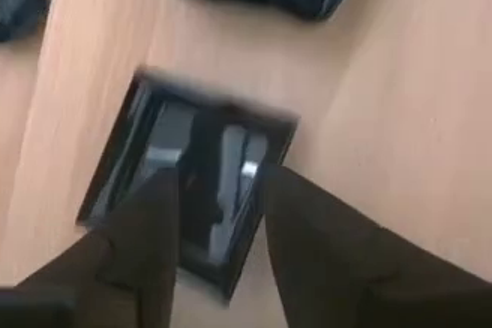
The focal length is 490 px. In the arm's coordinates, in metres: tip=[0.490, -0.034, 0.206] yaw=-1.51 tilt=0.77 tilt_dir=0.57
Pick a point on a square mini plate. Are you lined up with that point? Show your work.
Square mini plate: at (189, 186)
Going straight down, the gripper lands at: (288, 208)
Offset right in the image ~ -0.029 m
Offset up in the image ~ 0.007 m
Image right, in the arm's axes = (cos(yaw), sin(yaw)) = (cos(-1.51), sin(-1.51)) = (0.061, -0.998)
Image up, in the arm's axes = (-sin(yaw), cos(yaw)) = (0.998, 0.061)
Move = offset right * image right + offset up * image up = -0.029 * (0.061, -0.998) + 0.007 * (0.998, 0.061) = (0.005, 0.029) m
New position = tip + move = (0.490, -0.034) + (0.005, 0.029) = (0.495, -0.005) m
Distance to move = sqrt(0.005**2 + 0.029**2) = 0.029 m
Lined up (within 0.02 m)? 0.029 >= 0.02, so no
